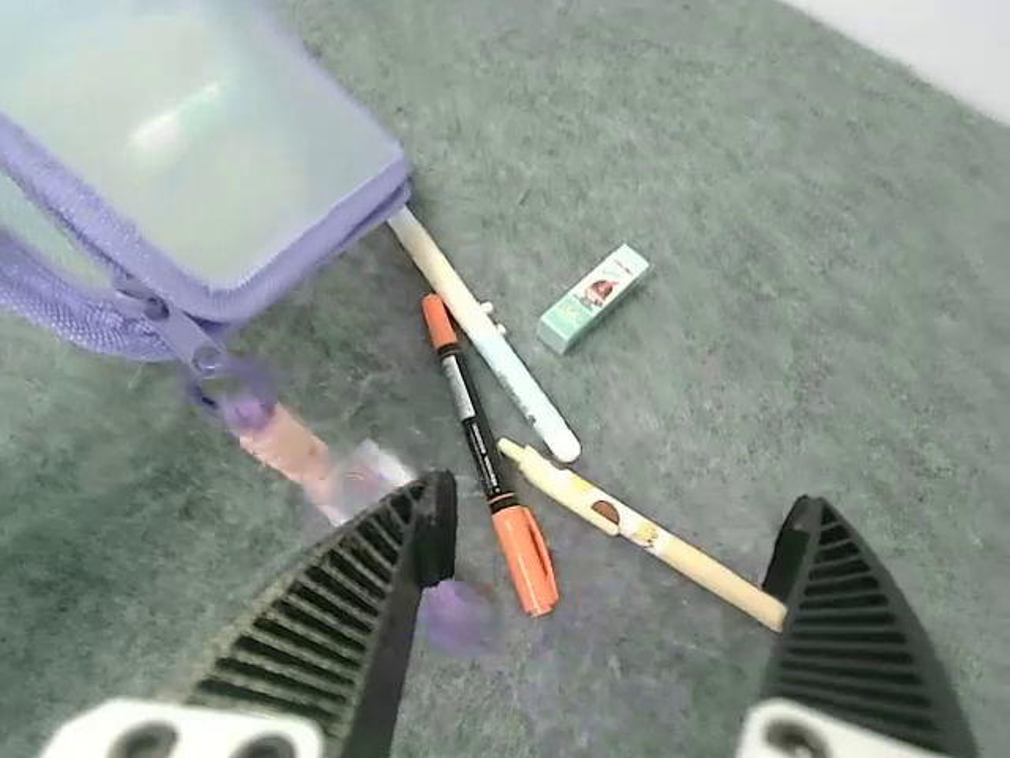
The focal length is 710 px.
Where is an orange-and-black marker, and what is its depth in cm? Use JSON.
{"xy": [521, 537], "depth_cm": 27.4}
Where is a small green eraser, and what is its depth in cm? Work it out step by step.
Location: (597, 292)
Edges: (578, 283), (606, 313)
Size in the image = √((606 − 578)² + (313 − 283)²) = 41 px
Physical size ≈ 2.0 cm
Distance = focal length × physical size / size in the image = 710 × 2.0 / 41 = 34.6 cm
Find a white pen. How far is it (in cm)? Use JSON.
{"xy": [496, 351], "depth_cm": 31.1}
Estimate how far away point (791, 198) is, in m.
0.387
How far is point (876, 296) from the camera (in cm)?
36.5
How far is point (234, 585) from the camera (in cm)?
26.1
